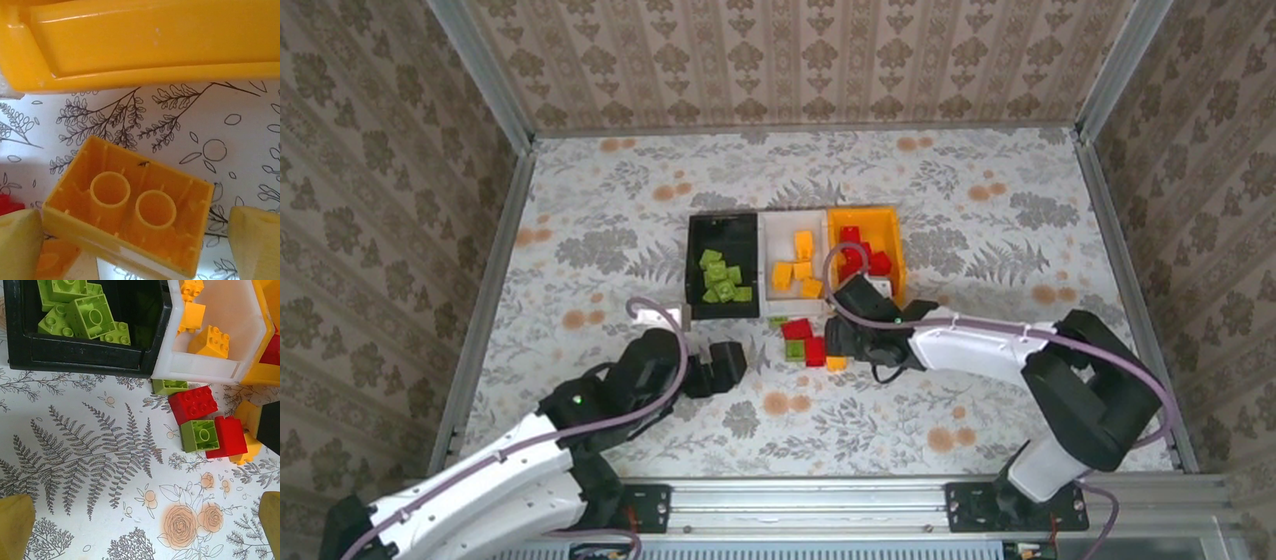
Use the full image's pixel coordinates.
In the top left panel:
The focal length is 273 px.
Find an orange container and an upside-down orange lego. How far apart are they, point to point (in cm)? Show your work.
Orange container: at (186, 27), depth: about 6.7 cm
Upside-down orange lego: at (129, 211), depth: about 9.4 cm
Offset across the image: about 5.6 cm
Depth offset = 9.4 - 6.7 = 2.7 cm
Distance = sqrt(offset across the image^2 + depth offset^2) = sqrt(5.6^2 + 2.7^2) = 6.2 cm
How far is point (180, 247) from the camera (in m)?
0.09
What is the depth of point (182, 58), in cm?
7.3
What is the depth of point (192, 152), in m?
0.11
